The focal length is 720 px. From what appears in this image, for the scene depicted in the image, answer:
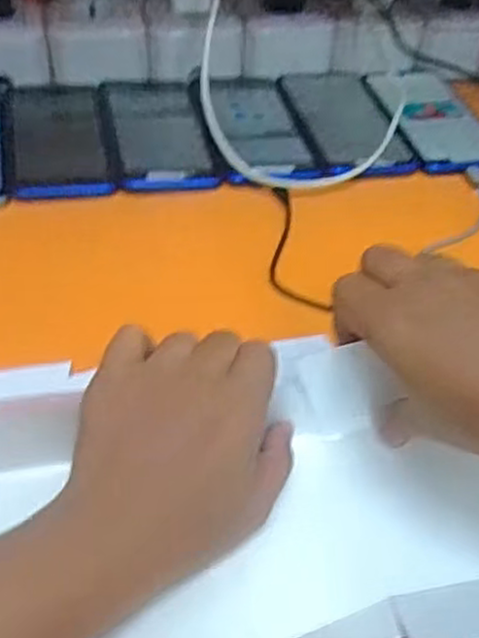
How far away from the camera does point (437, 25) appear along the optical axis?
693 mm

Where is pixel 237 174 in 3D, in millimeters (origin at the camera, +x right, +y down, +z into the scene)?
(-1, -102, 551)

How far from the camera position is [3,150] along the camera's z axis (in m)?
0.567

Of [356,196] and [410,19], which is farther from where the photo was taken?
[410,19]

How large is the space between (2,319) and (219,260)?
143mm

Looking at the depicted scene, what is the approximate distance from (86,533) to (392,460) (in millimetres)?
150

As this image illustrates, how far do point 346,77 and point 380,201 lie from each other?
0.634ft

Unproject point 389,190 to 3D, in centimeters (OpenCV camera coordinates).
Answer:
(11.2, -9.2, 55.7)

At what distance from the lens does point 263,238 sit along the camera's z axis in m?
0.501

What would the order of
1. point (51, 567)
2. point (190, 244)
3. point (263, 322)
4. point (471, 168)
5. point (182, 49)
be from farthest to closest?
point (182, 49)
point (471, 168)
point (190, 244)
point (263, 322)
point (51, 567)

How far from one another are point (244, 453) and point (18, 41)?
491 mm

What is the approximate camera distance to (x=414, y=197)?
551 mm

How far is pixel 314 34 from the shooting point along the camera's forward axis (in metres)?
0.684

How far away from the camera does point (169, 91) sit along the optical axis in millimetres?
658

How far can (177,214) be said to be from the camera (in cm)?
52.7

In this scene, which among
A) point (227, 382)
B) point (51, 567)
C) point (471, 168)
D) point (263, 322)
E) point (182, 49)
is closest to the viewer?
point (51, 567)

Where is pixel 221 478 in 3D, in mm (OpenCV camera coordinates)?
(-7, 64, 284)

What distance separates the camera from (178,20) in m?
0.665

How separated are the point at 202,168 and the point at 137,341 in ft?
0.908

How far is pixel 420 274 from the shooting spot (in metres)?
0.292

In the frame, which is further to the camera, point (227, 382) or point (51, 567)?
point (227, 382)

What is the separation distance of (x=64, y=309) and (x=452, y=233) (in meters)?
0.271

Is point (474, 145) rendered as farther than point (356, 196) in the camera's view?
Yes
